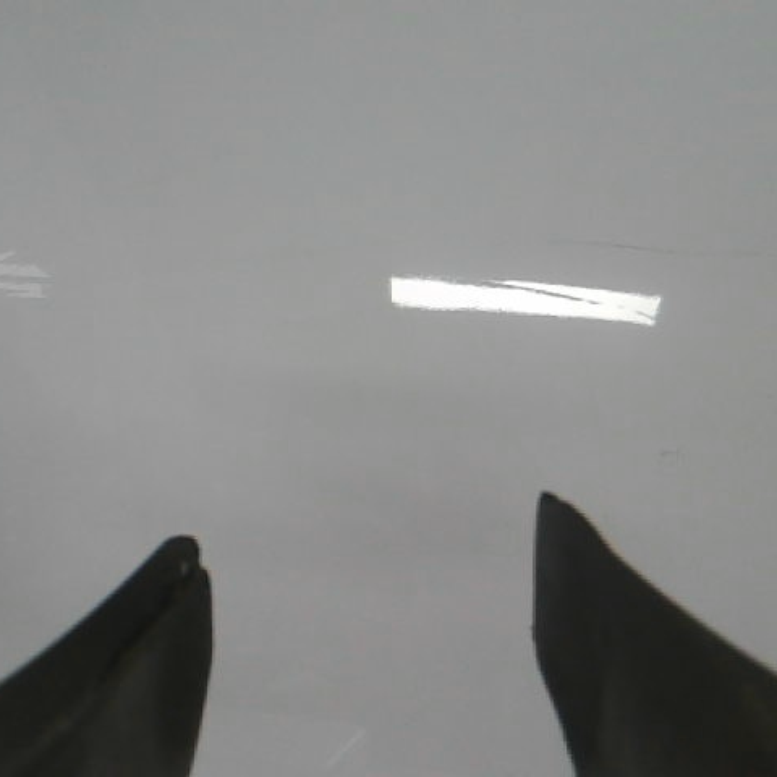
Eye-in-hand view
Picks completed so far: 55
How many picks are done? 55 picks
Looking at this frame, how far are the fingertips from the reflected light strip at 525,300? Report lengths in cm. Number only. 29.3
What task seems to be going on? none clear; the gripper is open over an empty surface
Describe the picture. Two dark gripper fingers are held open in front of a plain, glossy grey surface with bright light reflections and a few faint marks.
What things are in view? two dark gripper fingers, grey glossy surface, light reflections
